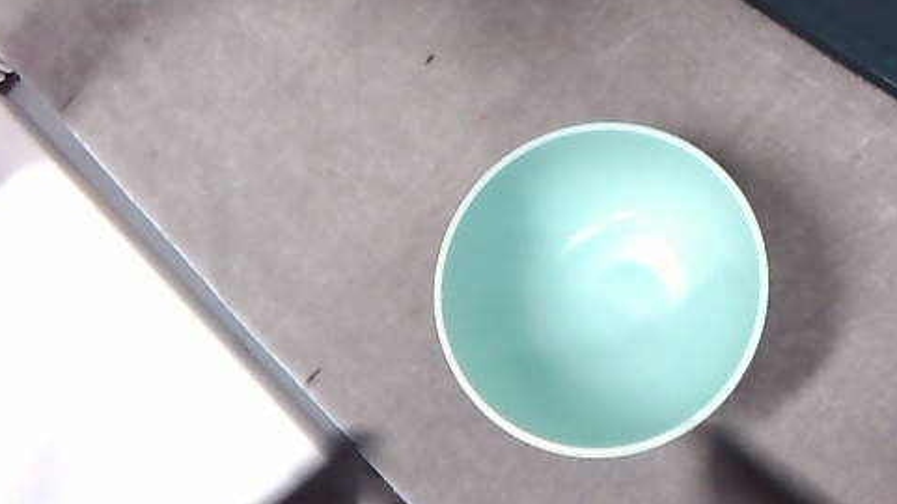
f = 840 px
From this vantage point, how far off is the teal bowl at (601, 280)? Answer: ~34.6 centimeters
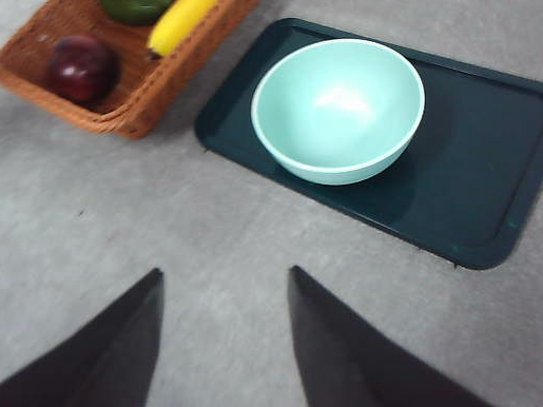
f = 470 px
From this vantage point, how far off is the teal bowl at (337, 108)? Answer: ~39.8 centimeters
